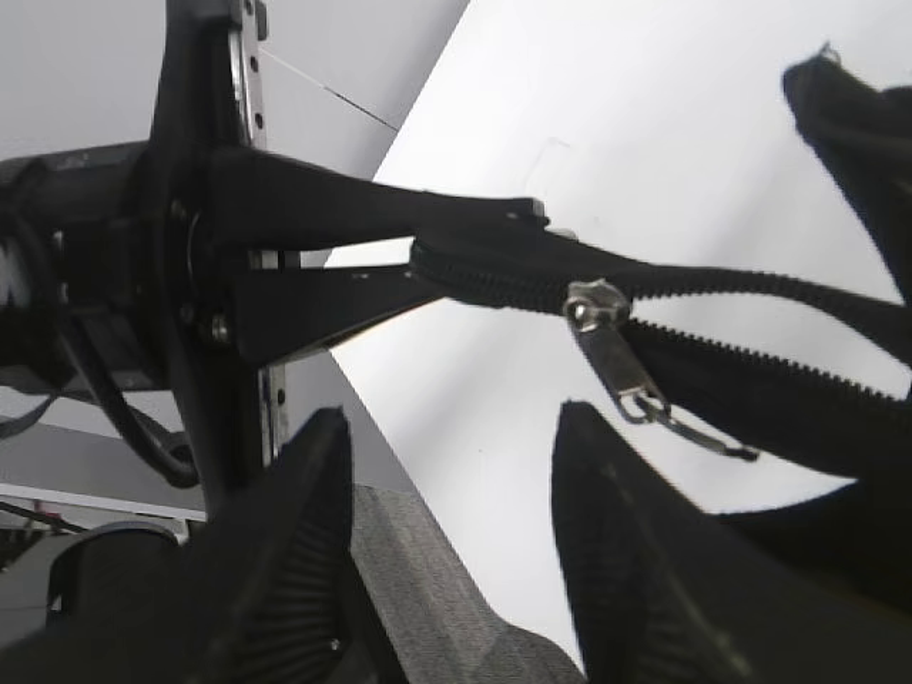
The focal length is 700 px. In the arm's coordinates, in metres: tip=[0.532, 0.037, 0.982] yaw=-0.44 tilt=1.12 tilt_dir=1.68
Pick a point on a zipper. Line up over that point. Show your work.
Zipper: at (606, 335)
Where the gripper would land: (889, 560)
Offset right in the picture ≈ 0.023 m (measured parallel to the ground, though from here the point appears left of the landing spot)
Offset up in the picture ≈ 0.022 m
Picture right, in the arm's axes = (cos(yaw), sin(yaw)) = (cos(-0.44), sin(-0.44)) = (0.905, -0.426)
Picture up, in the arm's axes = (-sin(yaw), cos(yaw)) = (0.426, 0.905)
Move = offset right · picture right + offset up · picture up = 0.023 · (0.905, -0.426) + 0.022 · (0.426, 0.905) = (0.030, 0.010) m
Target = tip + move = (0.532, 0.037) + (0.030, 0.010) = (0.562, 0.047) m
Distance to move = √(0.030² + 0.010²) = 0.032 m
Lined up before the move (within 0.02 m)? 0.032 ≥ 0.02, so no
